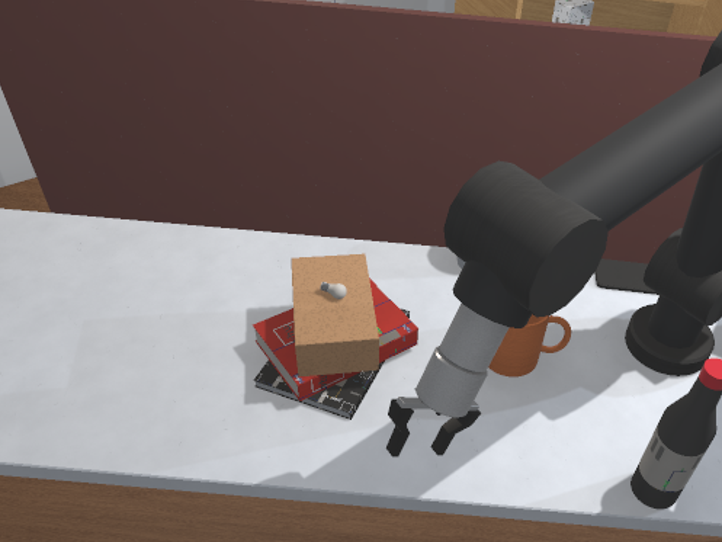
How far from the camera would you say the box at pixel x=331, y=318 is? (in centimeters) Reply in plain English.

About 90.9 cm from the camera.

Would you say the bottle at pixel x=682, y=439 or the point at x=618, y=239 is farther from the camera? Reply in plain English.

the point at x=618, y=239

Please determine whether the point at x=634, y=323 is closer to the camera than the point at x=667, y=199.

Yep

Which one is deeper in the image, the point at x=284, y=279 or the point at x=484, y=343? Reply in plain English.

The point at x=284, y=279, by depth.

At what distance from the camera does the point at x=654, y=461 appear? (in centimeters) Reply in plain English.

It's about 76.4 cm away.

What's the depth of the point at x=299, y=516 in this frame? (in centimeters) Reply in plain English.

About 170.7 cm from the camera.

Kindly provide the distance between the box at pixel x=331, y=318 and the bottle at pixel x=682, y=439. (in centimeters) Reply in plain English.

roughly 45.3 cm

